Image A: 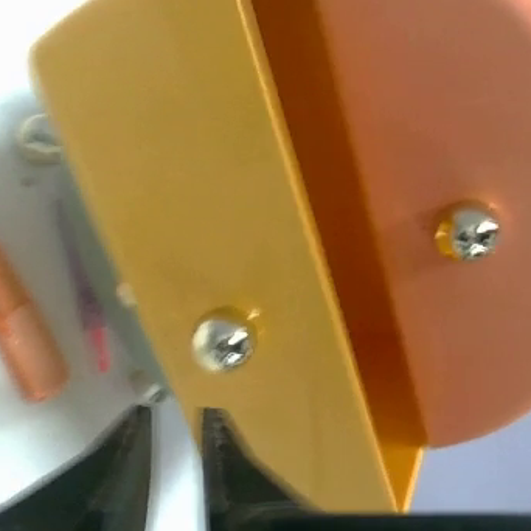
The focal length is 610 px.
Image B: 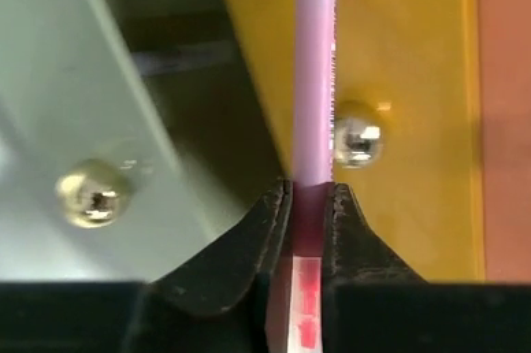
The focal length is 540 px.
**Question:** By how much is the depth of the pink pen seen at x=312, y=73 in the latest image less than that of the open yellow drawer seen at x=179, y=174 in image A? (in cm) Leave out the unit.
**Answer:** 7.9

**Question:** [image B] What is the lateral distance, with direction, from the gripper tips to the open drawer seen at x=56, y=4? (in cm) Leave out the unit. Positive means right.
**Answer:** -6.7

